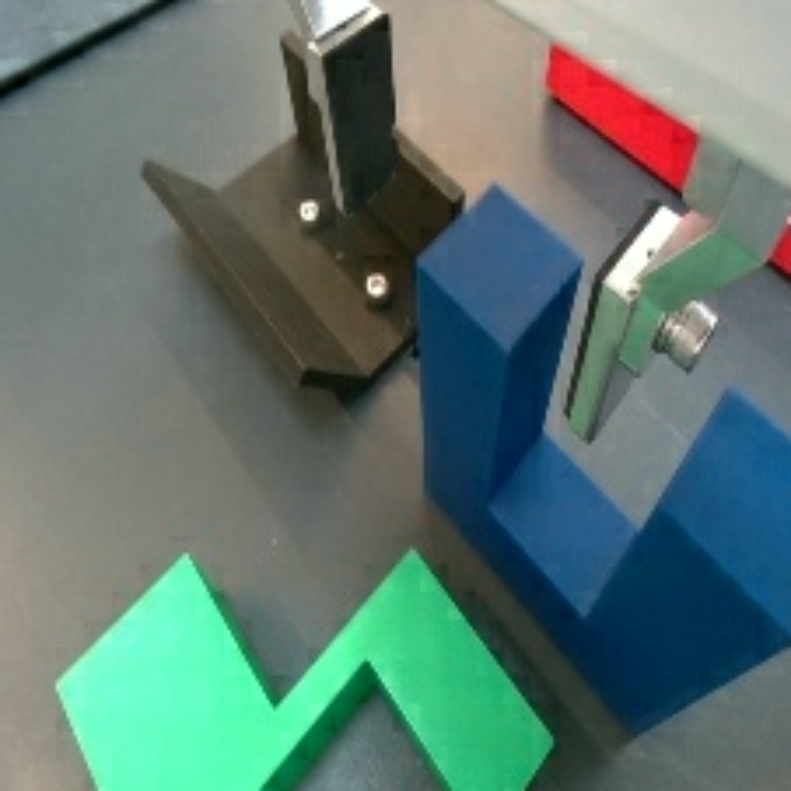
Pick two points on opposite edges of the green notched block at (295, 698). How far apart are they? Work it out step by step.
Actual span: about 13.5 cm
Opposite edges: (61, 698), (519, 698)
Span in pixels = 519 - 61 = 458 px
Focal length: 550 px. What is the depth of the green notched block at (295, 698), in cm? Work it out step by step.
Distance = focal length * actual span / span in pixels = 550 * 13.5 / 458 = 16.2 cm
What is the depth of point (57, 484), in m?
0.220
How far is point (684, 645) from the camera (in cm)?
12.9
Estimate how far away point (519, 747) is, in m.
0.155
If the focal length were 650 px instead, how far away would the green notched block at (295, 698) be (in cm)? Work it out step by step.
Distance = focal length * actual span / span in pixels = 650 * 13.5 / 458 = 19.2 cm
